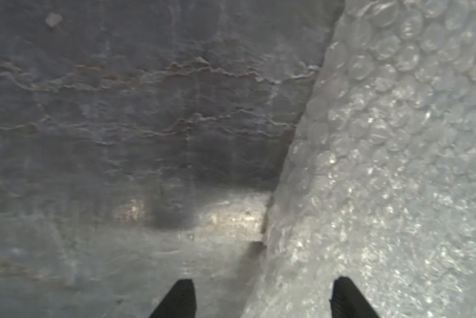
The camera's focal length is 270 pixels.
From the current fingertip position, the bubble wrap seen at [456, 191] is reached by moving 102mm to the right, 5mm up and 50mm forward.
